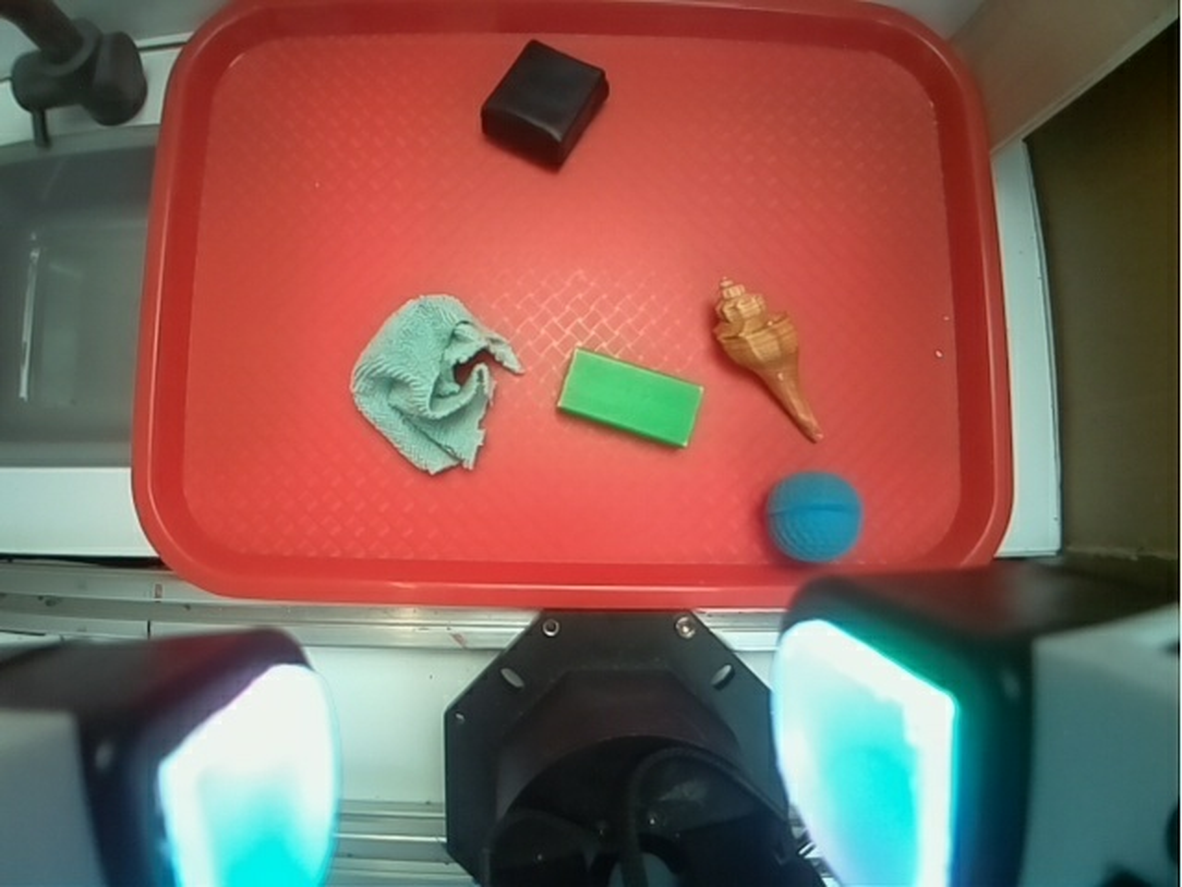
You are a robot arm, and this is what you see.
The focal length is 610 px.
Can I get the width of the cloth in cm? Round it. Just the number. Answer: 6
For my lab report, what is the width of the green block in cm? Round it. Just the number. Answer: 3
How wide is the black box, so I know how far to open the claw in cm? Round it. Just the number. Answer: 4
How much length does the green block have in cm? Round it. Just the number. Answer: 6
